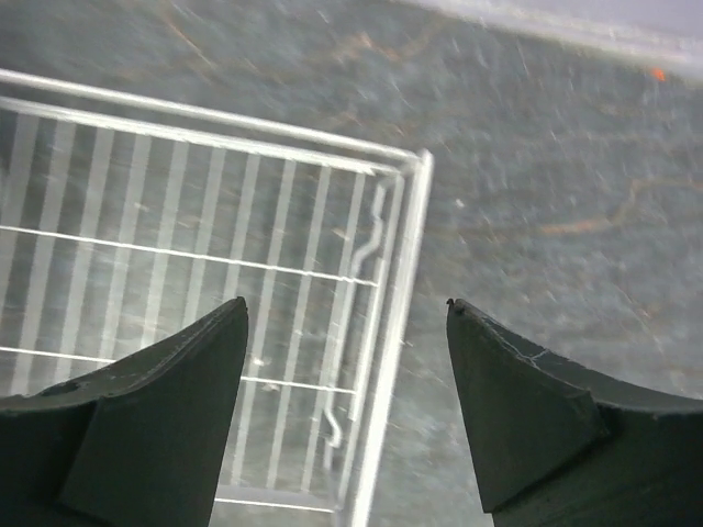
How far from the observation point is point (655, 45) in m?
0.39

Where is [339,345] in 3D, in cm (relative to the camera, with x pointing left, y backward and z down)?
(1.0, -37.1, 7.0)

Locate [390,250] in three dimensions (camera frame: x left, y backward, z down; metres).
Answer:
(-0.034, -0.374, -0.012)

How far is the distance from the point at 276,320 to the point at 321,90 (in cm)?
19.8

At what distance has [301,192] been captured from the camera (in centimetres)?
36.3

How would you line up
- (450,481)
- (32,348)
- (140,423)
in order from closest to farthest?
(140,423) → (32,348) → (450,481)

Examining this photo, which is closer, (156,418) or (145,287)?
(156,418)

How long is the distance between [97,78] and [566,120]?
0.41 meters

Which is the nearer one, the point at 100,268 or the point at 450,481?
the point at 100,268

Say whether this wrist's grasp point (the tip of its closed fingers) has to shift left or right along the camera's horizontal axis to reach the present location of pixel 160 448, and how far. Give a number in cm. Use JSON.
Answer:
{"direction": "left", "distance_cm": 3.4}

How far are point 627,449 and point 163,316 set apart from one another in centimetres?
35.5

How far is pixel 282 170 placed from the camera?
361 millimetres

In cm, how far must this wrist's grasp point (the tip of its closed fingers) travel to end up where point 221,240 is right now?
23.6

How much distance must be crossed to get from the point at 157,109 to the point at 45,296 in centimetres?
17.6

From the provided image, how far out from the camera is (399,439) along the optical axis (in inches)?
14.95

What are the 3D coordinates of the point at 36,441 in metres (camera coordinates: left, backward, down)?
(0.037, -0.050, 0.021)

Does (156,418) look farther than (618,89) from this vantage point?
No

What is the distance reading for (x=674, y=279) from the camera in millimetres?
408

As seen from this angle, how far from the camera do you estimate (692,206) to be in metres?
0.41

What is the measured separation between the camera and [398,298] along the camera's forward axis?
376 mm

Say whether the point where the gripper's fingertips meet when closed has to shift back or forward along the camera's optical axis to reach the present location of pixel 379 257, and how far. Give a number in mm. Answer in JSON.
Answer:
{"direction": "forward", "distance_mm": 224}

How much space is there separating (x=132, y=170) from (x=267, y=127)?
0.377 ft

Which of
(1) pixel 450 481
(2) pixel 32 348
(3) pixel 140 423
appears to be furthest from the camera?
(1) pixel 450 481

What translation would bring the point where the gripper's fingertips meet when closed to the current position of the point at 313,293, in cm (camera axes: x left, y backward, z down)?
(3.0, -21.8, 0.8)

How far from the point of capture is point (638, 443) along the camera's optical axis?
5.2 centimetres

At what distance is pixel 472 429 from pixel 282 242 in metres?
0.27

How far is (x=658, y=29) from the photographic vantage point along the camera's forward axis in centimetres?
37.3
